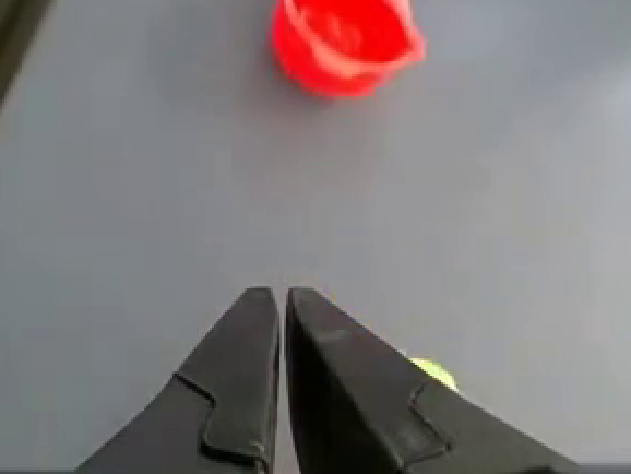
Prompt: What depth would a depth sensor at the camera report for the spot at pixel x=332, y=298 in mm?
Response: 280 mm

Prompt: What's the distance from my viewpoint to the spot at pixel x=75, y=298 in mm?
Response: 237 mm

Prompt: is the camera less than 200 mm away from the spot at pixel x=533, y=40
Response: no

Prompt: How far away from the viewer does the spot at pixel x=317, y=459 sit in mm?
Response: 89 mm

